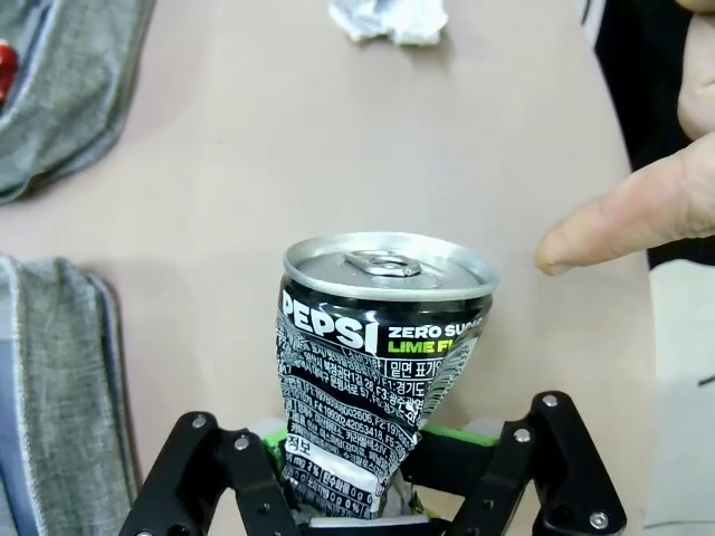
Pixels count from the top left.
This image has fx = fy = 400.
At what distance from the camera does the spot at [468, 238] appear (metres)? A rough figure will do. Estimated at 0.17 metres.
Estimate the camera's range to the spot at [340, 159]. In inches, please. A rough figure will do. I'd say 7 inches.
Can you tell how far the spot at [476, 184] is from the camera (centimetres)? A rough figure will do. Close to 17 centimetres.
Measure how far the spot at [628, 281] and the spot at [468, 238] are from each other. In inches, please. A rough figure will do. Best guess: 3 inches.
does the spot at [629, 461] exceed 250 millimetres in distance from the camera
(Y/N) N
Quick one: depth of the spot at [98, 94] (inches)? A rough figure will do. I'd estimate 8 inches.
